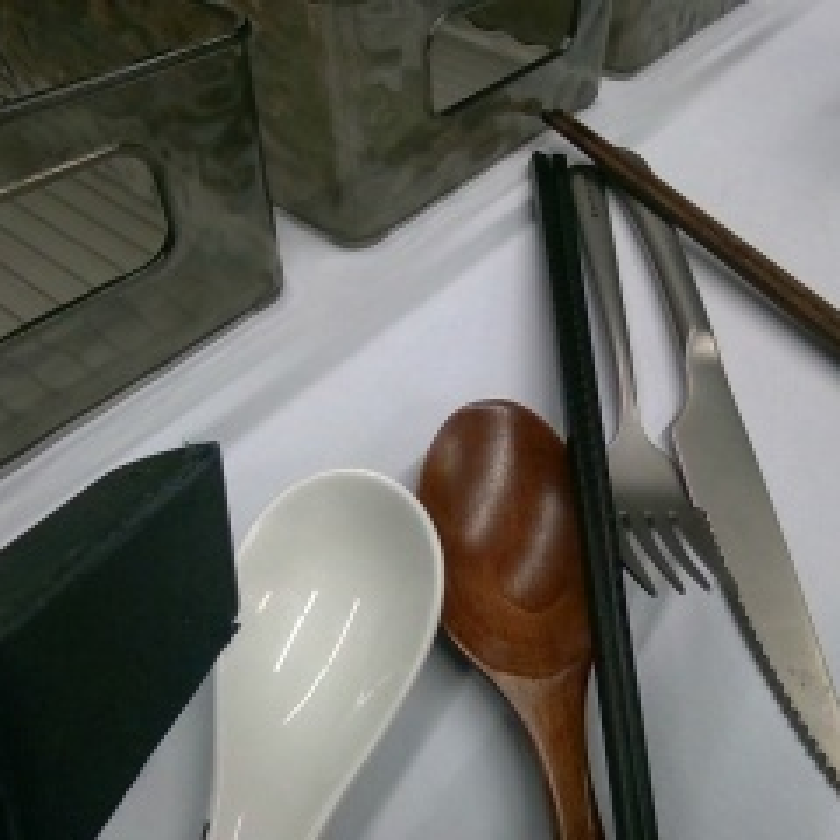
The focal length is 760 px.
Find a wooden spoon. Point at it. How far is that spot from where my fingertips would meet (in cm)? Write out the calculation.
Where the fingertips would meet: pixel (596, 470), depth ≈ 11.4 cm
Wooden spoon: pixel (491, 481), depth ≈ 17.0 cm
Forward = object depth - fingertip depth = 17.0 - 11.4 = 5.6 cm
Right of the fingertips ≈ -1.9 cm
Down from the fingertips ≈ 0.6 cm
Total distance = √(forward² + right² + down²) = √(5.6² + (-1.9)² + 0.6²) = 5.9 cm
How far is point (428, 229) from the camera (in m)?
0.257
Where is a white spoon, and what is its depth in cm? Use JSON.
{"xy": [337, 554], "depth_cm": 15.7}
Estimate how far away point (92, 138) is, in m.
0.153
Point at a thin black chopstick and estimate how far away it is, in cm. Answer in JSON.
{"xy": [621, 719], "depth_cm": 14.4}
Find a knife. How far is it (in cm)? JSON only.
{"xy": [726, 488], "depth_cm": 19.2}
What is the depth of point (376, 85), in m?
0.211
